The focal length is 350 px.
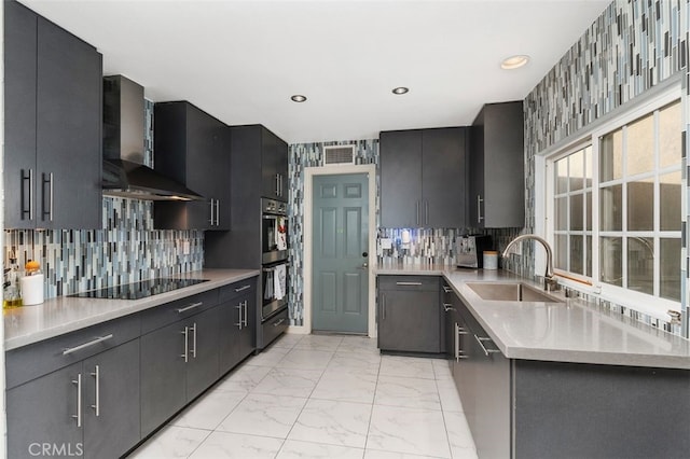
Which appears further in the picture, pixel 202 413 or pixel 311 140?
pixel 311 140

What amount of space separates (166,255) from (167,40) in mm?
1836

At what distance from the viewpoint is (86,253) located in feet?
7.64

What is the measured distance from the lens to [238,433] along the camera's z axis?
2.20 m

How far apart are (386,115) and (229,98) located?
4.61 ft

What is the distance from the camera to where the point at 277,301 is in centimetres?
400

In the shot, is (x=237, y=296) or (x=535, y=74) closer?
(x=535, y=74)

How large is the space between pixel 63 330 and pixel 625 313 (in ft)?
8.16

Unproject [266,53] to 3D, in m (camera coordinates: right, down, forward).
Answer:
(-0.47, -1.06, 2.11)

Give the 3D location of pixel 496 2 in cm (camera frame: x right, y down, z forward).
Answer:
(71, -107, 165)

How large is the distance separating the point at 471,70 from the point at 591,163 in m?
0.95

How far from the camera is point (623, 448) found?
3.92 ft

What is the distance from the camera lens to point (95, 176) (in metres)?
2.03

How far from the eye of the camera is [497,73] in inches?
94.8

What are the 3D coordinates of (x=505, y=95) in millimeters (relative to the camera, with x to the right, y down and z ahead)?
(1283, -1075, 2812)

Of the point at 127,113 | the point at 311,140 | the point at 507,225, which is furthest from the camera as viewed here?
the point at 311,140

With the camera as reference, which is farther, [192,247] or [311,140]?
[311,140]

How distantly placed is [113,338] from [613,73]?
9.12 feet

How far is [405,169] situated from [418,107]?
780mm

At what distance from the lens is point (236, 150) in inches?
142

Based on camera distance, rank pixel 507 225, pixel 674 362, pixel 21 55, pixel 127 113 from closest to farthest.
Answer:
pixel 674 362, pixel 21 55, pixel 127 113, pixel 507 225

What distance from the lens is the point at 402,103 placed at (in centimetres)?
299

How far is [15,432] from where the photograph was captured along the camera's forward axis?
1.35 metres
